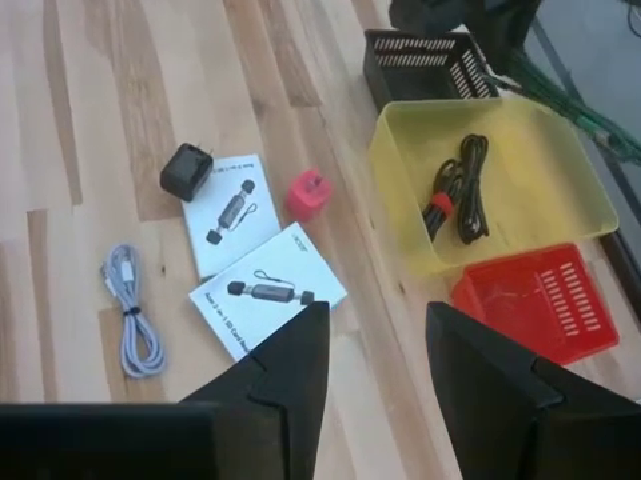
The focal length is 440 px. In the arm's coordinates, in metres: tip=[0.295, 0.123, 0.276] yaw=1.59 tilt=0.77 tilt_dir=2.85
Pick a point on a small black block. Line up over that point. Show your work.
Small black block: at (187, 170)
Spot straight below the gripper: (250, 380)
Error right in the picture ≈ -0.073 m
Error up in the picture ≈ 0.172 m
Picture right, in the arm's axes = (cos(yaw), sin(yaw)) = (cos(1.59), sin(1.59)) = (-0.019, 1.000)
Picture up, in the arm's axes = (-sin(yaw), cos(yaw)) = (-1.000, -0.019)
Move = error right * picture right + error up * picture up = -0.073 * (-0.019, 1.000) + 0.172 * (-1.000, -0.019) = (-0.171, -0.076) m
Goal = tip + move = (0.295, 0.123) + (-0.171, -0.076) = (0.124, 0.047) m
Length of the move = sqrt((-0.171)^2 + (-0.076)^2) = 0.187 m
Lined up before moving (within 0.02 m)? 0.187 >= 0.02, so no
